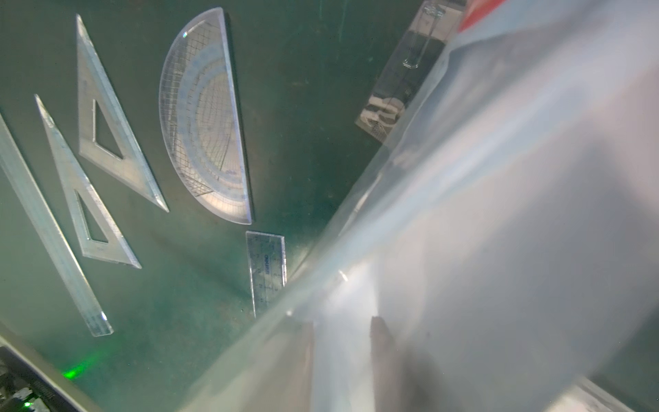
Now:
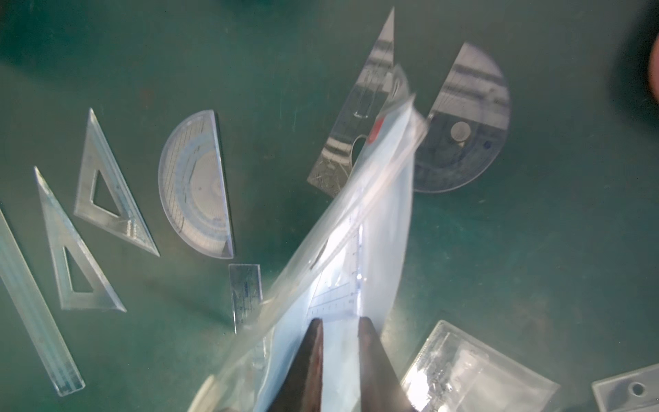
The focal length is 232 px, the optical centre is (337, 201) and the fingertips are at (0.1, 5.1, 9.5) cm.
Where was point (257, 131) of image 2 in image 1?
[284, 41]
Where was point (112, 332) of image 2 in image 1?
[131, 287]
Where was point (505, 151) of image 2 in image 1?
out of view
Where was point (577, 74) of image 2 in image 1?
out of view
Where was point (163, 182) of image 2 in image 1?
[165, 117]
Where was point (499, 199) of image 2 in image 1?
out of view
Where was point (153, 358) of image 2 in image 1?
[170, 320]
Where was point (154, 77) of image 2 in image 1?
out of view
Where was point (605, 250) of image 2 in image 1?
out of view
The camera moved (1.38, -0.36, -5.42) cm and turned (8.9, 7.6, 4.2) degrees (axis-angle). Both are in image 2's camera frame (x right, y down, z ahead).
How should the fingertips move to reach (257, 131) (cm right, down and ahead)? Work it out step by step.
In image 1: (284, 41)
Lens distortion: small
Without the rotation = (284, 41) rotated by (-8.9, -7.6, -4.2) degrees = (247, 89)
Parallax in y = 89 - 131 = -42 px
Pixels from centre = 89 - 201 = -112 px
Depth = (focal length · move down - pixels from centre · move ahead) / parallax = (232 · (-0.36) - (-112) · (-5.42)) / (-42) = (-83.52 - 607.04) / (-42) = -690.56 / (-42) = 16.4 cm
Right of the camera ≈ -5.7 cm
Down from the camera ≈ -4.6 cm
Offset = (right, down, depth) - fingertips = (-5.7, -4.6, 16.4) - (0.1, 5.1, 9.5) = (-5.8, -9.7, 6.9) cm
Between the fingers? no
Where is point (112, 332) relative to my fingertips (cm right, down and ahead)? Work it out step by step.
In image 1: (131, 287)
Lens distortion: small
Without the rotation = (131, 287) rotated by (-8.9, -7.6, -4.2) degrees = (56, 369)
Parallax in x = 56 - 112 = -56 px
Pixels from centre = 56 - 337 = -281 px
Depth = (focal length · move right - pixels from centre · move ahead) / parallax = (232 · 1.38 - (-281) · (-5.42)) / (-56) = (320.16 - 1523.02) / (-56) = -1202.86 / (-56) = 21.5 cm
Right of the camera ≈ -21.0 cm
Down from the camera ≈ 11.5 cm
Offset = (right, down, depth) - fingertips = (-21.0, 11.5, 21.5) - (0.1, 5.1, 9.5) = (-21.1, 6.4, 12.0) cm
Between the fingers? no
